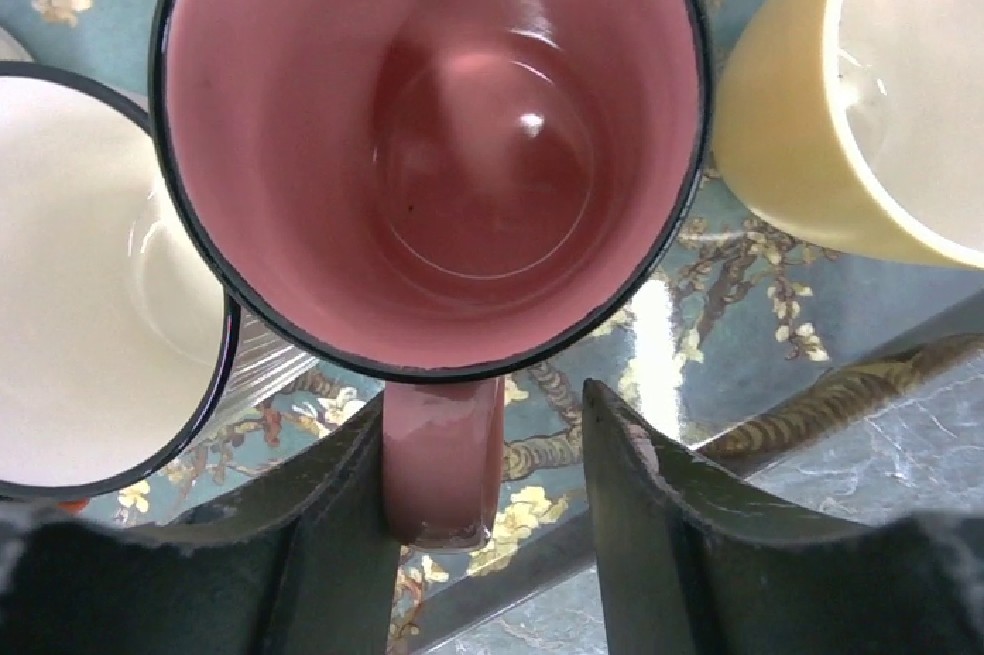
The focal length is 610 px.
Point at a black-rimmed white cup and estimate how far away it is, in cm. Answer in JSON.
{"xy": [68, 316], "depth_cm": 17.2}
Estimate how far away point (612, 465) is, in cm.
9.9
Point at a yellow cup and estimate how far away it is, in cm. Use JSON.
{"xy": [904, 150], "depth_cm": 19.0}
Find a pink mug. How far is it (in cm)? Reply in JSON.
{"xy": [429, 133], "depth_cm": 16.7}
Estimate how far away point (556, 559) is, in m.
0.229
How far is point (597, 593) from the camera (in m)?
0.236
